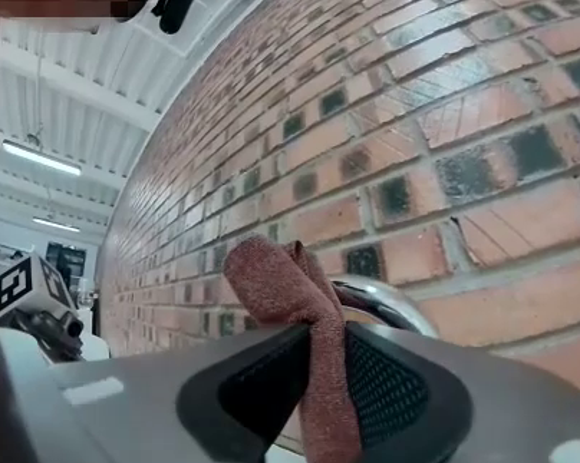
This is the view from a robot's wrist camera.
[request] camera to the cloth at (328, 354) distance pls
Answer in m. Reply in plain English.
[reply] The range from the camera to the cloth at (328, 354) is 0.104 meters.
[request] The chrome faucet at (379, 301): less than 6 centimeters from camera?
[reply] No
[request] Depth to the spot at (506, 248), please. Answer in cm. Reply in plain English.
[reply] The spot at (506, 248) lies at roughly 12.1 centimeters from the camera.
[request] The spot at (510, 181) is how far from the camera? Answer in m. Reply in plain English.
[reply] The spot at (510, 181) is at a depth of 0.123 meters.
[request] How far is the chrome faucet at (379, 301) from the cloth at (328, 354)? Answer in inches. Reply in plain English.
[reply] In the real scene, the chrome faucet at (379, 301) and the cloth at (328, 354) are separated by 1.6 inches, point to point.
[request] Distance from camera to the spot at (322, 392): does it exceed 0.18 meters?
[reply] No
